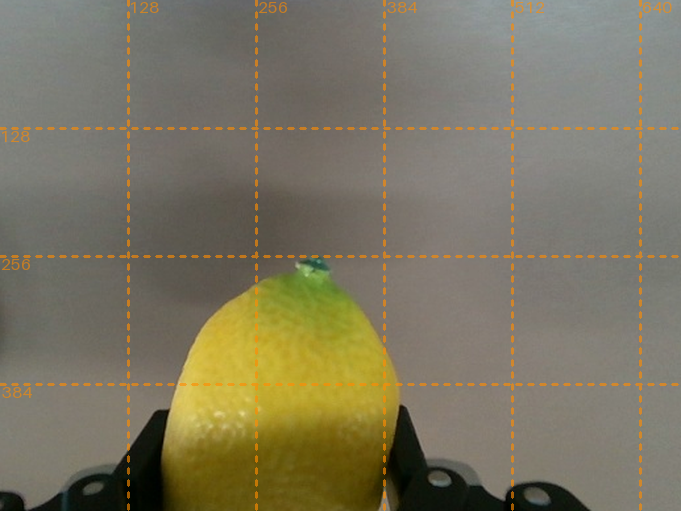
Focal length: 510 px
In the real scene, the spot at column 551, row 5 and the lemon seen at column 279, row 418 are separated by 21.0 centimetres, point to point.
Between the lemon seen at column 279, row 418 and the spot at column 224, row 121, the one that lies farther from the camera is the spot at column 224, row 121.
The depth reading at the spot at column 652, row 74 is 23.2 centimetres.
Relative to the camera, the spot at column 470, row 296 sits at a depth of 29.4 centimetres.
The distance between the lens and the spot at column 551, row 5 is 22.3 centimetres.
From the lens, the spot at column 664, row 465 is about 33.6 centimetres away.
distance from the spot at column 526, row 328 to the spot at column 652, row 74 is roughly 14.5 centimetres
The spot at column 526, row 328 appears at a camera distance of 30.0 centimetres.
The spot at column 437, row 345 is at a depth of 31.2 centimetres.
